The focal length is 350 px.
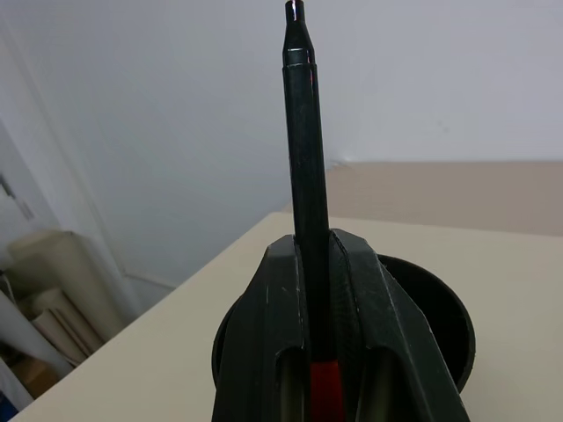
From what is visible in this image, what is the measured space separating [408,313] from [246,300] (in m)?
0.031

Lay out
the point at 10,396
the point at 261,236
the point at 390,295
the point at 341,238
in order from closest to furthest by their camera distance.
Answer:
the point at 390,295, the point at 341,238, the point at 261,236, the point at 10,396

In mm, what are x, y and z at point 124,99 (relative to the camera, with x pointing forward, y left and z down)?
(793, 367, -264)

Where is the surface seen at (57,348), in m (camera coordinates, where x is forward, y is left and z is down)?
(0.928, 0.615, 0.369)

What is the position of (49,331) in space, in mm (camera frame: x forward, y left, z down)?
(918, 630, 318)

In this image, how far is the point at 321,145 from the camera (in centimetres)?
9.6

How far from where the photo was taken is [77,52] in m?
0.798

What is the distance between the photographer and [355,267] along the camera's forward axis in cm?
7.4

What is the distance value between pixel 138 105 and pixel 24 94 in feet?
1.496

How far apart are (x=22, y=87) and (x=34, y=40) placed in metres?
0.170

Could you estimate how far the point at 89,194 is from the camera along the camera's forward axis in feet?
3.527

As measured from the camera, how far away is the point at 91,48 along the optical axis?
2.541ft

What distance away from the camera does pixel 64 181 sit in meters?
1.072

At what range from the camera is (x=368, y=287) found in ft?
0.222

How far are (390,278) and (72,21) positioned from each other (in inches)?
38.00

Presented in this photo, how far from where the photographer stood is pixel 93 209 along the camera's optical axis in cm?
111.1

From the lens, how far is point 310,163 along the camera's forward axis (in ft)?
0.307

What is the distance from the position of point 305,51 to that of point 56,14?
3.147 feet

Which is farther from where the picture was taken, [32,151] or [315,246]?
[32,151]

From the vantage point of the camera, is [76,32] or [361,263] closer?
[361,263]

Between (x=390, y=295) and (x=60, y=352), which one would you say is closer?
(x=390, y=295)

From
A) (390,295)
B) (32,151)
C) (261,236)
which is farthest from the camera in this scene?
(32,151)
